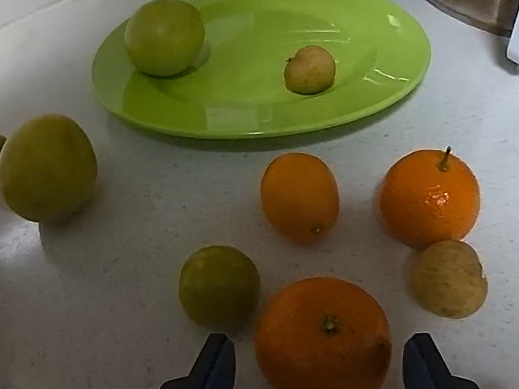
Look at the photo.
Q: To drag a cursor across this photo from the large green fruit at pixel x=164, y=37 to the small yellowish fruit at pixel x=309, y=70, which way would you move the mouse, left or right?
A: right
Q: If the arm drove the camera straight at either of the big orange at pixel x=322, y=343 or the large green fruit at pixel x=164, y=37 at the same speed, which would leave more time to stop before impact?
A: the large green fruit
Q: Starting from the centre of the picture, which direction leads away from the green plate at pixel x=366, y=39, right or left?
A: left
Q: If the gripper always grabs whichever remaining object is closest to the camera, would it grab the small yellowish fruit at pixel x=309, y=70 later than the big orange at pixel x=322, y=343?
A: yes
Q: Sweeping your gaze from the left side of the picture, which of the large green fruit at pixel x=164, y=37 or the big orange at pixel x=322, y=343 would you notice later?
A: the big orange
